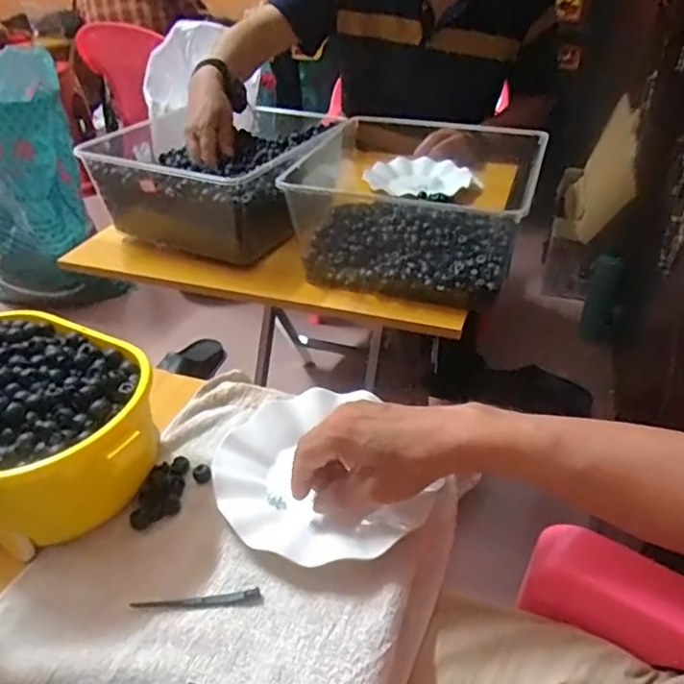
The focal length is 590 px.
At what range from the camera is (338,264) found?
80.6 cm

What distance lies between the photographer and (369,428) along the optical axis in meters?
0.425

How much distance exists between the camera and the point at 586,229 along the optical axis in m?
1.592

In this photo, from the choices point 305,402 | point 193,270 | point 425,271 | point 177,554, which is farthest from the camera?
point 193,270

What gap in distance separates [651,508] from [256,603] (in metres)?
0.287

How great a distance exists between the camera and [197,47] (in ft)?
4.835

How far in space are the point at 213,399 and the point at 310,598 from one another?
23.9cm

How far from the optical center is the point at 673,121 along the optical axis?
1175mm

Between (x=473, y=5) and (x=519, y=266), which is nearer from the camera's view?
(x=473, y=5)

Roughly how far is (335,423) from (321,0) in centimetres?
97.7

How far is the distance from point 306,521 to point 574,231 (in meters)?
1.400

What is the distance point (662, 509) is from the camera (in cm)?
41.5

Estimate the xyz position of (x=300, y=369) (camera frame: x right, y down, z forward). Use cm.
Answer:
(-10.3, 6.7, 146.4)

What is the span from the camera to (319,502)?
0.470 meters

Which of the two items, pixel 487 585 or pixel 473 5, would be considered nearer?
pixel 487 585

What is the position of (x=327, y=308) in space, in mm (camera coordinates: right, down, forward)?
(-19, -42, 758)

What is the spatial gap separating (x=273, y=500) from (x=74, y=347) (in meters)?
0.215

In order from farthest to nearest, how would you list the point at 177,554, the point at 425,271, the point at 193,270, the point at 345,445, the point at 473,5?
the point at 473,5, the point at 193,270, the point at 425,271, the point at 177,554, the point at 345,445

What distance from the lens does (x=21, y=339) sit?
518 millimetres

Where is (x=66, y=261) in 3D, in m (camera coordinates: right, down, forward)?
(-0.399, -0.116, 0.862)

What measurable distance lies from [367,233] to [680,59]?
76.7cm

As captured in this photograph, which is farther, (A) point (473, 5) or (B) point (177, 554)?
(A) point (473, 5)

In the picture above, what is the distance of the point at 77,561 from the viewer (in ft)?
1.492
